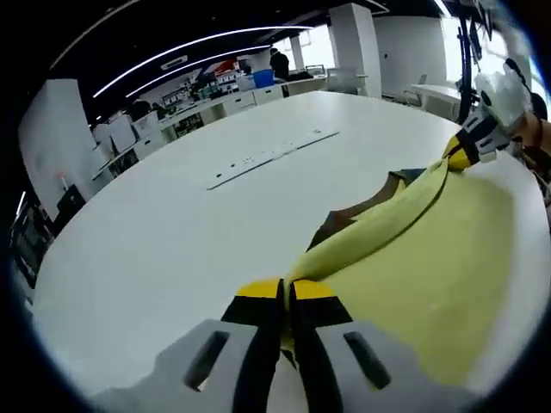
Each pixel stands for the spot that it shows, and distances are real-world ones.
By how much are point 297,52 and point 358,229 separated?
629.7cm

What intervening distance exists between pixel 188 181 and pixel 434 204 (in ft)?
1.33

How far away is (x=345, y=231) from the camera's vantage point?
0.14 meters

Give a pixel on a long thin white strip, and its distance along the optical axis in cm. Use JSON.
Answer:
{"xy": [271, 155], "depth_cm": 33.2}

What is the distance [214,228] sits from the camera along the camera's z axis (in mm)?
214

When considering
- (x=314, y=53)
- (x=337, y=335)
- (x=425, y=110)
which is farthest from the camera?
(x=314, y=53)

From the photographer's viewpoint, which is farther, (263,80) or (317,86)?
(317,86)

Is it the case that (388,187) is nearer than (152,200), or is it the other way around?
(388,187)

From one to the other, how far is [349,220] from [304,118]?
408 mm

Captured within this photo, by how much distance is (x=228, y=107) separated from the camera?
6.082 ft

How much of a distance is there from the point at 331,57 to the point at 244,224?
5.30m

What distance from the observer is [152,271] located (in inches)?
6.89

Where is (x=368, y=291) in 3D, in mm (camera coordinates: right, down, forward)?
(63, 66, 114)

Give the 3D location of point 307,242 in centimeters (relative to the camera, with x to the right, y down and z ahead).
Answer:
(2.4, 3.8, 17.5)

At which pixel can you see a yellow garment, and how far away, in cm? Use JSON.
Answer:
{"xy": [422, 258], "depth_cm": 12.1}

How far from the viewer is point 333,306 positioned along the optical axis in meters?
0.07

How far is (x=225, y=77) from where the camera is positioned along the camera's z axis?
4.47m

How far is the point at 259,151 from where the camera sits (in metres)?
0.36

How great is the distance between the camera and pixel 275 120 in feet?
1.68

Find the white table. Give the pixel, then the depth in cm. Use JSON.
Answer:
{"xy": [129, 232], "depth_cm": 24.5}
